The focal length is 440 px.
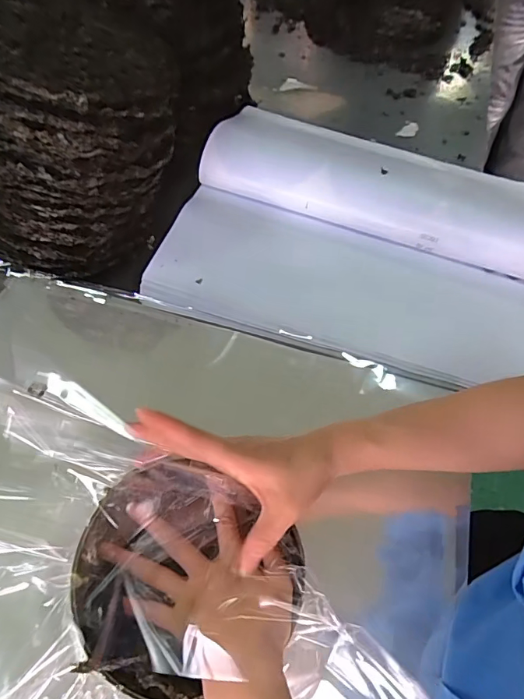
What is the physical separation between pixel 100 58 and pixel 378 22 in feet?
2.57

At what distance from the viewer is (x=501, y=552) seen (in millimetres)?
442

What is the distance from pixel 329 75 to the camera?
928mm

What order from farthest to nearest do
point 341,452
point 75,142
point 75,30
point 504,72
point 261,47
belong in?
1. point 504,72
2. point 261,47
3. point 75,30
4. point 75,142
5. point 341,452

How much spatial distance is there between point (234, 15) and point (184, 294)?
36.1 centimetres

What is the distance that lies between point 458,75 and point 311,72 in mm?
291

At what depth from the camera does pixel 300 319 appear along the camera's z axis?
541mm

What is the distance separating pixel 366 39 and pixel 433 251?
1.995 ft

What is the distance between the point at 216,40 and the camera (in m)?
0.60

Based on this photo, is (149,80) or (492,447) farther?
(149,80)

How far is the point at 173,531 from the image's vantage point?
1.154 ft

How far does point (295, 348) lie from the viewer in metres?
0.52

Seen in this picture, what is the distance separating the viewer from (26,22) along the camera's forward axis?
0.43 m

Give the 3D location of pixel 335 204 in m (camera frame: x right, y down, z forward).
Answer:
(0.098, -0.191, 0.636)

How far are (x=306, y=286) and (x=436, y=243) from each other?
19.1 cm

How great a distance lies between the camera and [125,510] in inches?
13.92

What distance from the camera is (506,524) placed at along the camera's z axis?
0.46 meters

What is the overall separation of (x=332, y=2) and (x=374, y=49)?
0.18 meters

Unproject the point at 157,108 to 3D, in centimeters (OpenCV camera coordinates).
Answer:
(-9.7, -21.6, 43.7)

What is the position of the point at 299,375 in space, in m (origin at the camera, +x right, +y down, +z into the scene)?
(0.043, 0.033, 0.517)

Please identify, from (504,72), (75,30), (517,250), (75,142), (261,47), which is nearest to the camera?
(75,142)

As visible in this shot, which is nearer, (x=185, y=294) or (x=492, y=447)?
(x=492, y=447)

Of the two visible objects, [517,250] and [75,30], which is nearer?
[75,30]
